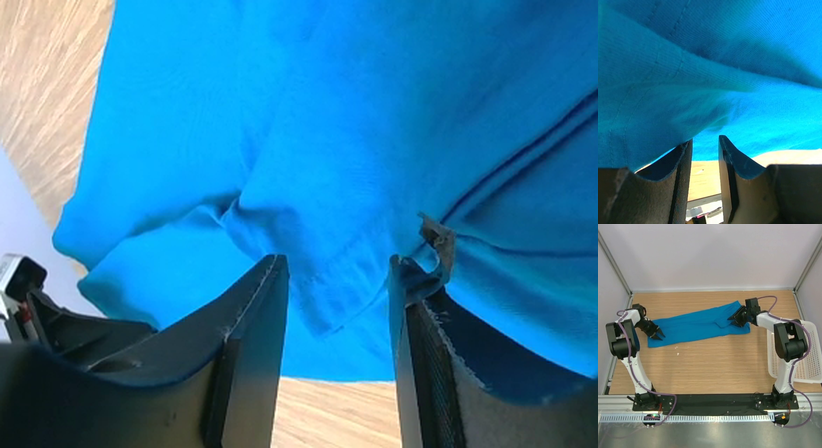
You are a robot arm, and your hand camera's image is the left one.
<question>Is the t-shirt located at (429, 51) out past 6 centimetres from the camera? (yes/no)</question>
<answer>yes</answer>
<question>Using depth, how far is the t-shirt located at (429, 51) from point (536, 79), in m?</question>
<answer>0.029 metres or so.</answer>
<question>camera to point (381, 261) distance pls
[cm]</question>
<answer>The depth is 18.3 centimetres.</answer>
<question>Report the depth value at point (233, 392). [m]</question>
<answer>Looks like 0.081 metres.</answer>
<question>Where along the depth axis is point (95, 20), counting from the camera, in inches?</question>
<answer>Somewhere near 12.0 inches.</answer>
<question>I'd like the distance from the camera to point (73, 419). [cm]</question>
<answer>4.4 centimetres, roughly.</answer>
